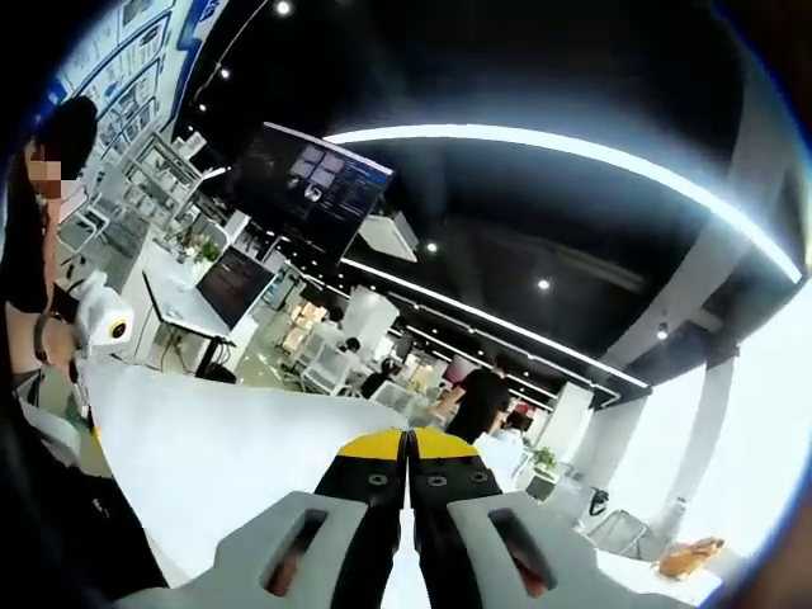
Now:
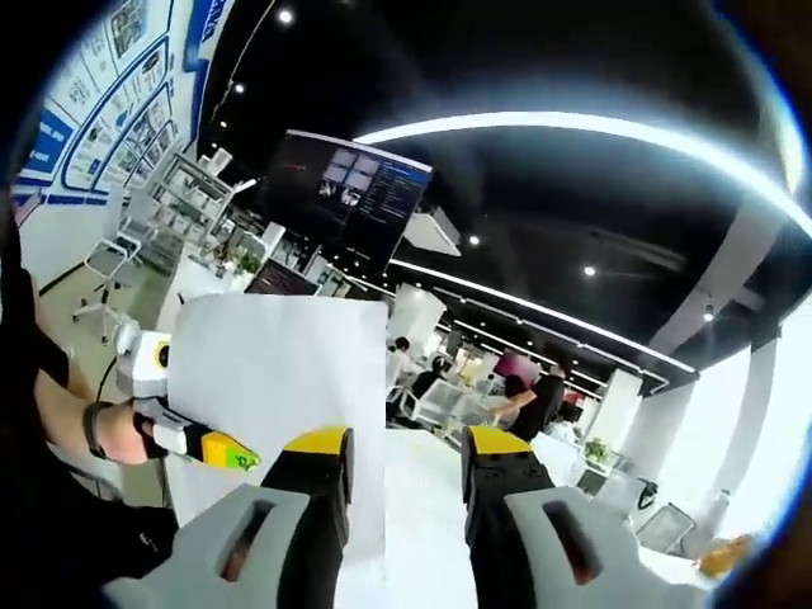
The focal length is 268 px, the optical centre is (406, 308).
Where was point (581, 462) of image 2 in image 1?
[529, 469]
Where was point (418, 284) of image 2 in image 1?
[372, 287]
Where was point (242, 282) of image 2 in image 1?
[202, 269]
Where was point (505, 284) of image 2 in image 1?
[459, 293]
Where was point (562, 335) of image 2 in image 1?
[513, 346]
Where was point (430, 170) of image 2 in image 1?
[391, 173]
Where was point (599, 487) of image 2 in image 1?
[548, 493]
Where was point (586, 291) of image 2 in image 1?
[540, 304]
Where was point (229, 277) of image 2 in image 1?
[189, 263]
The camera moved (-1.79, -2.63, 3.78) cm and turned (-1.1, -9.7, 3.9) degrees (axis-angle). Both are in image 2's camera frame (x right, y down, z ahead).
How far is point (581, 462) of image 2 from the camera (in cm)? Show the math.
Match in image 1: (529, 469)
Lens distortion: too large to triangulate
Depth by eye ≈ 224.3 cm
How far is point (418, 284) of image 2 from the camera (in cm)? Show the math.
Match in image 1: (372, 287)
Lens distortion: small
Without the rotation = (372, 287) rotated by (1.1, 9.7, -3.9) degrees = (416, 283)
Shift in x = 416 - 418 = -2 px, too small to triangulate
Depth by eye ≈ 573.6 cm
